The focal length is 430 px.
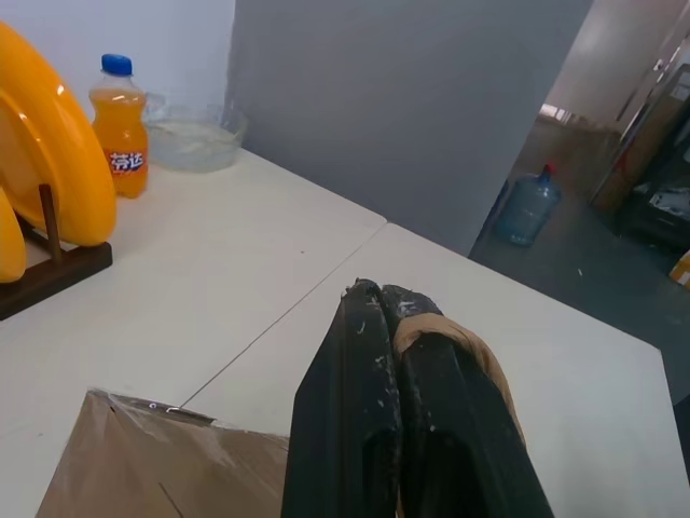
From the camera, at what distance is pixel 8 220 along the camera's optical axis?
0.266 metres

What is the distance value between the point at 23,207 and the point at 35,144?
0.120 m

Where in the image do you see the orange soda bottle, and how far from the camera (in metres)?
(119, 126), 0.470 metres

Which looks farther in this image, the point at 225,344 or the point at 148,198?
the point at 148,198

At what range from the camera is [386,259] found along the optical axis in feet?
1.833

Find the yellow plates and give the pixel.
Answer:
(50, 161)

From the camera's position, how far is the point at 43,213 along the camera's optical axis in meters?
0.348

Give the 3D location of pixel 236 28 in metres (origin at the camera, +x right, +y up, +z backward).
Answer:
(-0.190, 0.403, -0.728)

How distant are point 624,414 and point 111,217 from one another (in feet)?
1.697

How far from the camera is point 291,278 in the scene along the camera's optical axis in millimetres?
478

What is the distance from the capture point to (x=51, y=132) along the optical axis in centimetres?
28.9

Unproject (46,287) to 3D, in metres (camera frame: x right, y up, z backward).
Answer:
(-0.264, -0.024, -0.368)

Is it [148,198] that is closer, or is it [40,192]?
[40,192]

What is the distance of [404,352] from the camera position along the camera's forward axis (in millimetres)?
67

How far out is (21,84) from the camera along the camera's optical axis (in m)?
0.277

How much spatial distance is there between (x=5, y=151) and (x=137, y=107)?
0.558 feet

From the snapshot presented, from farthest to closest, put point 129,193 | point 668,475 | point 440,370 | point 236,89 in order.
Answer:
point 236,89 > point 129,193 > point 668,475 > point 440,370

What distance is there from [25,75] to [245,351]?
0.259m

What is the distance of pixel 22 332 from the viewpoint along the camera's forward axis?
338 mm
